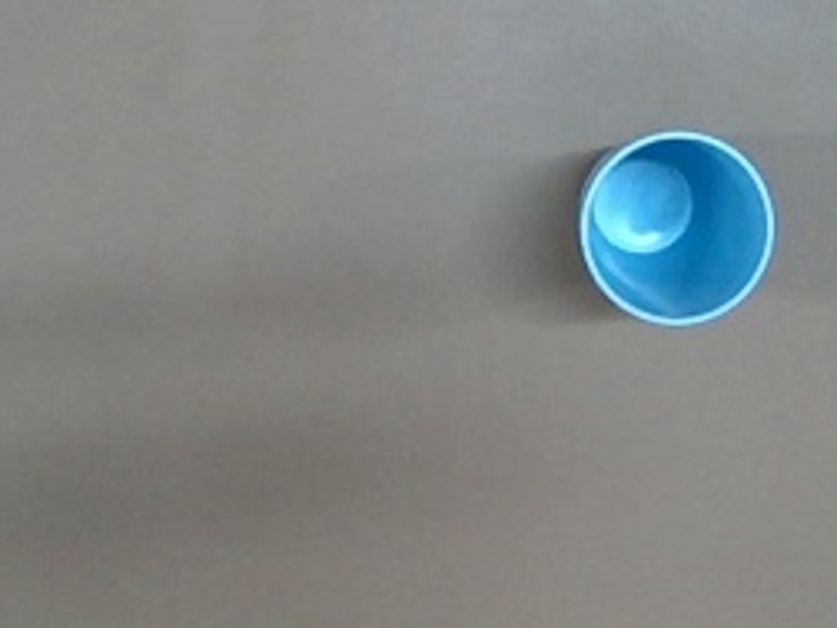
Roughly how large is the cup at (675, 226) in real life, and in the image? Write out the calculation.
Real size ≈ 8.9 cm
Edge pixels: (675, 131), (675, 323)
Size in pixels = 323 - 131 = 192 px
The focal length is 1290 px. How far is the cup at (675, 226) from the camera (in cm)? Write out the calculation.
Depth = focal length · real size / size in pixels = 1290 · 8.9 / 192 = 59.8 cm
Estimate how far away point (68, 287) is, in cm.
63.9
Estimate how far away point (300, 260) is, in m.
0.637
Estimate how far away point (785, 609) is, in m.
0.653
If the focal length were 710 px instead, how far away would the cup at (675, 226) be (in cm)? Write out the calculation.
Depth = focal length · real size / size in pixels = 710 · 8.9 / 192 = 32.9 cm
